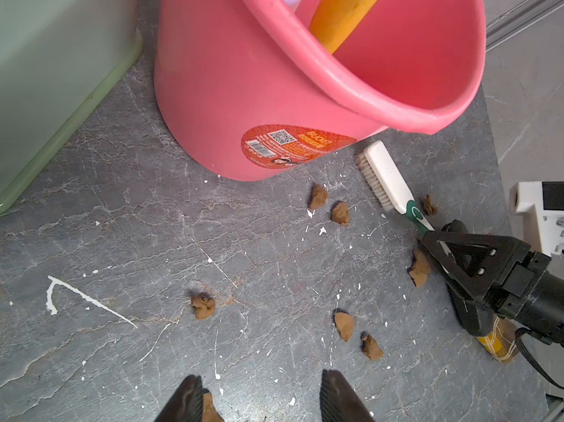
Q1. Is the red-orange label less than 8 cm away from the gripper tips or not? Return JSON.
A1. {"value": false}

